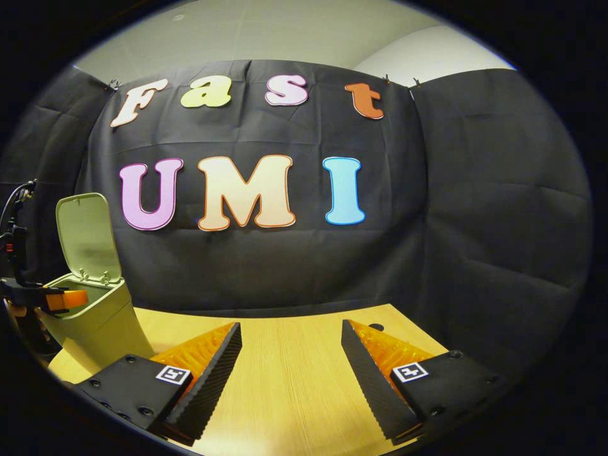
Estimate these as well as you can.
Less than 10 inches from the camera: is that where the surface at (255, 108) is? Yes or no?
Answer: no
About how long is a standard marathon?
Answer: A standard marathon is about 42.2 kilometers, or 26.2 miles, long.
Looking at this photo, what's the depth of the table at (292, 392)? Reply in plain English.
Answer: Looks like 12.2 inches.
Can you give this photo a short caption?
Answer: A robot gripper reaches over a wooden table beneath colorful letters spelling "Fast UMI" on a black curtain.
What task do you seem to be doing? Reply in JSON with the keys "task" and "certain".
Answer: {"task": "possibly opening or closing a bin, or putting something in it", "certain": false}
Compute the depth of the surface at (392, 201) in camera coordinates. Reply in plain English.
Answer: Somewhere near 34.4 inches.
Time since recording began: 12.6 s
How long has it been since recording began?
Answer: 12.6 seconds
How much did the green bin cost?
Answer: I can't tell what the bin cost from a photo.
